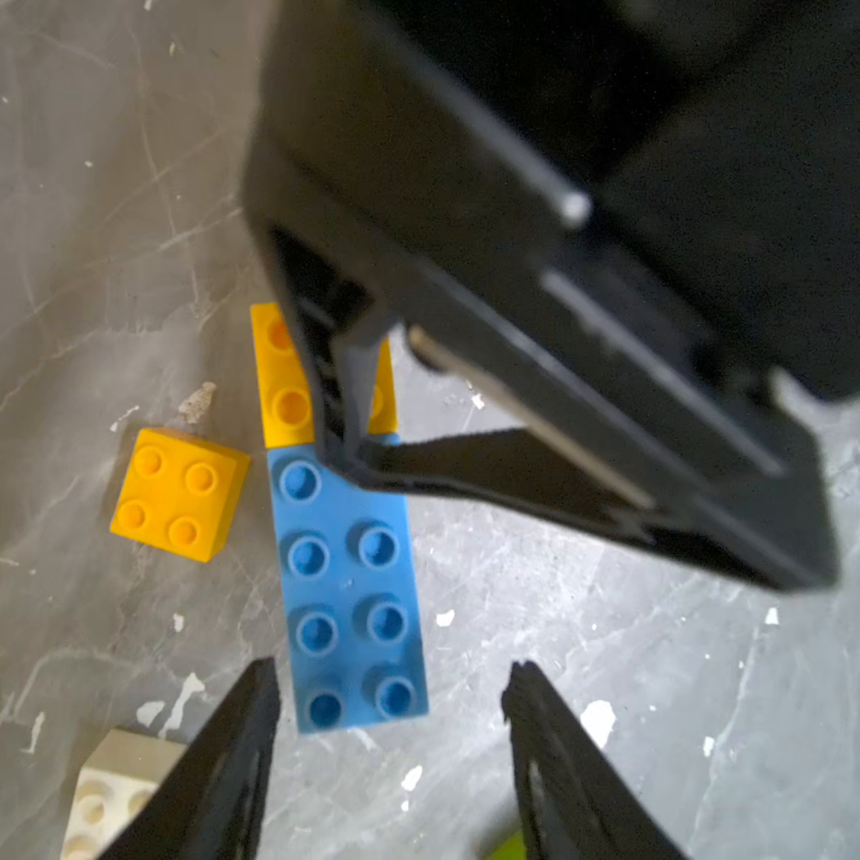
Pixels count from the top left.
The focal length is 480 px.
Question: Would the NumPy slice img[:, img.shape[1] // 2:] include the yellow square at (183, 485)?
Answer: no

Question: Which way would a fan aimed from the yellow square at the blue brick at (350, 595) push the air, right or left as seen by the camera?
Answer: right

